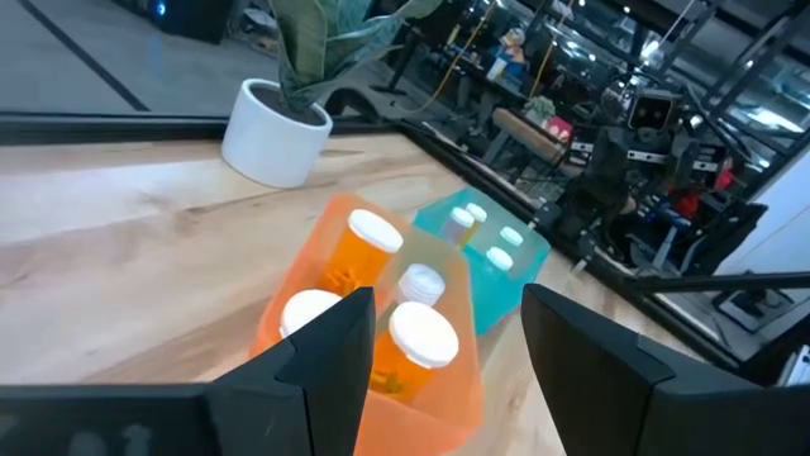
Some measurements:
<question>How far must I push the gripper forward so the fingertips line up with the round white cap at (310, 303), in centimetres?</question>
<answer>Around 9.6 cm.</answer>
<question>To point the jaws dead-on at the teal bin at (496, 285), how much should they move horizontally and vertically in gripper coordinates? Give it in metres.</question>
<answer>0.070 m right, 0.120 m down.</answer>
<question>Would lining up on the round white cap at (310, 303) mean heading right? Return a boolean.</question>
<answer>False</answer>
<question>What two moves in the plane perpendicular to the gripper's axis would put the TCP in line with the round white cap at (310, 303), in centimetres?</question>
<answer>6.3 cm left, 5.5 cm down.</answer>
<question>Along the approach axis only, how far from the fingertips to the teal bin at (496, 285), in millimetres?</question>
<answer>Around 242 mm.</answer>
